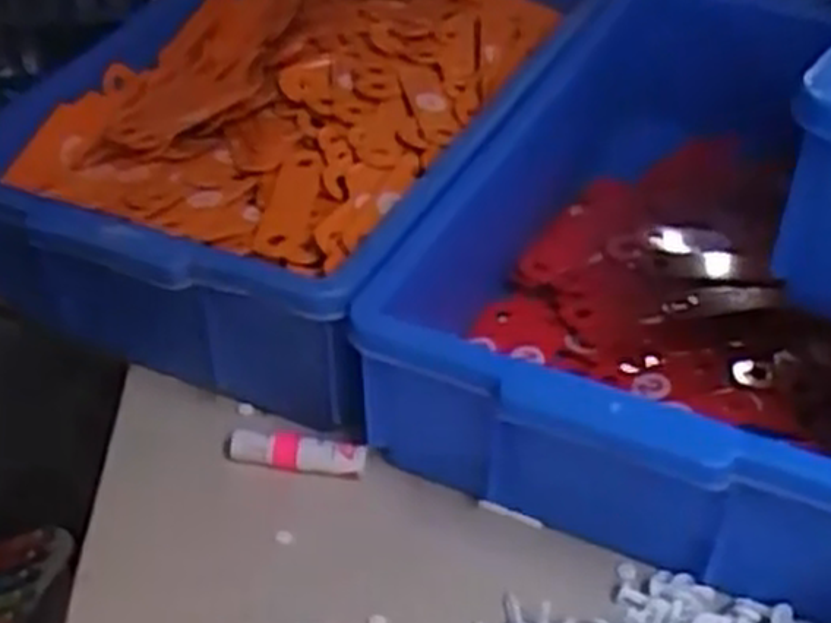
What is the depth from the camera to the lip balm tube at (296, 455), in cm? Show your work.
Edges: (227, 440), (366, 463)
True span parallel to the image plane ≈ 6.8 cm
Span in the image = √((366 − 227)² + (463 − 440)²) = 141 px
Focal length ≈ 1110 px
Distance from the camera = focal length × true span / span in the image = 1110 × 6.8 / 141 = 53.5 cm
